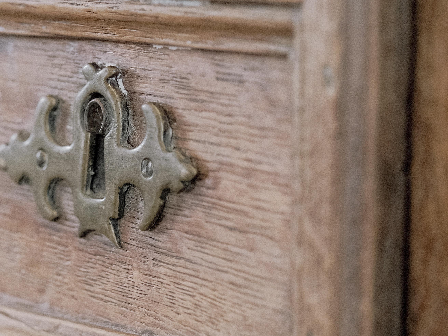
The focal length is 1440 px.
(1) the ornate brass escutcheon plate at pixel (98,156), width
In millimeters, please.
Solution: That'd be about 58 millimeters.
